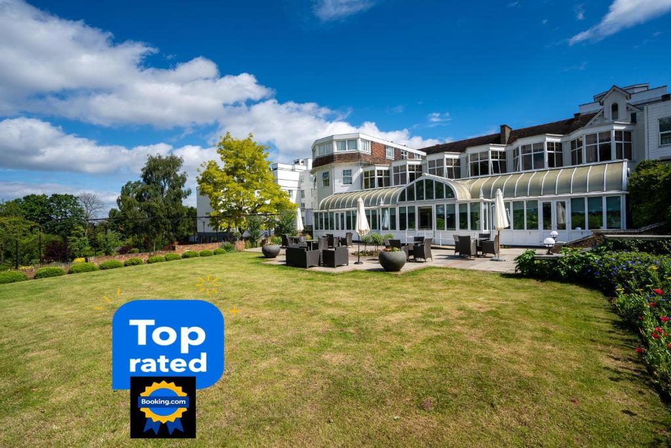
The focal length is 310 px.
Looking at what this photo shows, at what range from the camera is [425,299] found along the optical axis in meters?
7.98

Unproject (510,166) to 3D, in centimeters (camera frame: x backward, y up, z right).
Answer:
(-2598, 471, 1443)

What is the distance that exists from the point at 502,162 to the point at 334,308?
24.5 m

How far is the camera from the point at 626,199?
53.6 feet

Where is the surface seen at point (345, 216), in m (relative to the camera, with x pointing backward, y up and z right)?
(-28.75, 0.66, 0.87)

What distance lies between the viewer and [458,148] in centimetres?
3556

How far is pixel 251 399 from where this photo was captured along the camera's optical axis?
3.75 meters

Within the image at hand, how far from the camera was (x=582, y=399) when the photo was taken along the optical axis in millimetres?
3549

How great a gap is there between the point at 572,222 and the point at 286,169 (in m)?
43.2

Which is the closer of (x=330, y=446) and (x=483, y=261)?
(x=330, y=446)

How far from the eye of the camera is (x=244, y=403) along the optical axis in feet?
12.0

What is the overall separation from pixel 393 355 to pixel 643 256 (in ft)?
25.0

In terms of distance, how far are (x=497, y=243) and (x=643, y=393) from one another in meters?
11.4

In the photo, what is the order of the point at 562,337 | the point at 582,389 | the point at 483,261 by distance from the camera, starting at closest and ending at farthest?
the point at 582,389 → the point at 562,337 → the point at 483,261

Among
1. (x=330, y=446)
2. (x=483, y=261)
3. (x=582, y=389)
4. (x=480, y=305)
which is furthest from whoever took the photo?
(x=483, y=261)

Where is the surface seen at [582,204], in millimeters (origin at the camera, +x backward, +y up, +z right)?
(-17531, 1059, 13751)

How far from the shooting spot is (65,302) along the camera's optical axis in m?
9.02

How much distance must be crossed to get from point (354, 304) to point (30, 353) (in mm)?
6116

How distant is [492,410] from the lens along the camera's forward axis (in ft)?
11.2

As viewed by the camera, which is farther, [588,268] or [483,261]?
[483,261]

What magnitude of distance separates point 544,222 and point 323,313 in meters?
17.3

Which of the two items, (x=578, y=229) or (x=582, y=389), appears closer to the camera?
(x=582, y=389)

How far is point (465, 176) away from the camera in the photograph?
28281 mm
